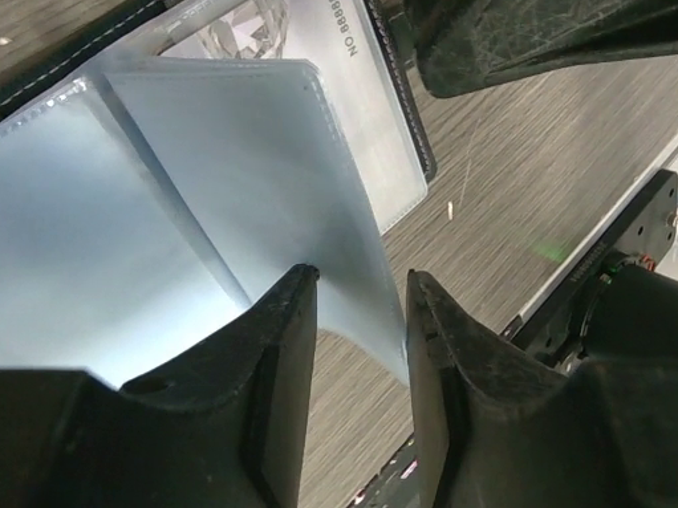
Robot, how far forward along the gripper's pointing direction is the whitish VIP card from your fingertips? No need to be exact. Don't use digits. Five centimetres
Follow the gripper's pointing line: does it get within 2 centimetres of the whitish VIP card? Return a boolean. False
